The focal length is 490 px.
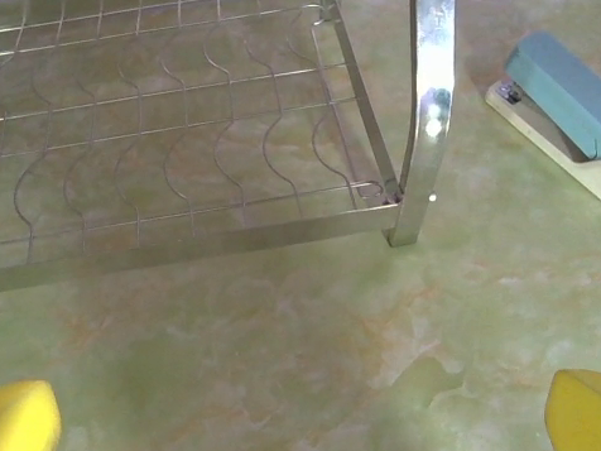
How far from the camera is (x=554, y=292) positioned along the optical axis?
0.350m

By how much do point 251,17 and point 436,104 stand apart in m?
0.318

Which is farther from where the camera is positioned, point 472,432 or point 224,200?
point 224,200

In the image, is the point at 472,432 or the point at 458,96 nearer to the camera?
the point at 472,432

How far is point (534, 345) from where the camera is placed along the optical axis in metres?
0.332

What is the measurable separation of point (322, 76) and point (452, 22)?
0.238m

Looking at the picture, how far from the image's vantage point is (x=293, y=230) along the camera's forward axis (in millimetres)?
315

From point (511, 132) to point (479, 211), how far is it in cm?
8.9

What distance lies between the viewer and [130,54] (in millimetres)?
488

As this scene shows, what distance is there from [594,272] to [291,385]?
9.09 inches

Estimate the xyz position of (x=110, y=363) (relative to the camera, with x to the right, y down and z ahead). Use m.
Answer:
(-0.131, 0.095, 0.339)

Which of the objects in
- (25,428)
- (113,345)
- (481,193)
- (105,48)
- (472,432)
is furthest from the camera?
(105,48)

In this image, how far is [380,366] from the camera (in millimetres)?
330

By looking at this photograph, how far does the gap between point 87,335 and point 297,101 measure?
262mm

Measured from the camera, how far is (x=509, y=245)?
369 mm

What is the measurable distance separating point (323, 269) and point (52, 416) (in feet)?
0.915

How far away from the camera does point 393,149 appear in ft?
1.360

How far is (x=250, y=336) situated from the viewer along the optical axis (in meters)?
0.344

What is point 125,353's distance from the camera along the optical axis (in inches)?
13.47

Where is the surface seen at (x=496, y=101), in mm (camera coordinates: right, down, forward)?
(171, -108, 425)

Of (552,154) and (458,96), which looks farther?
(458,96)

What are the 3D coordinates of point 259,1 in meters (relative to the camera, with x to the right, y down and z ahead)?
(-0.043, -0.234, 0.505)

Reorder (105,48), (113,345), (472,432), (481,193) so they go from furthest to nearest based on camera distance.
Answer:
1. (105,48)
2. (481,193)
3. (113,345)
4. (472,432)
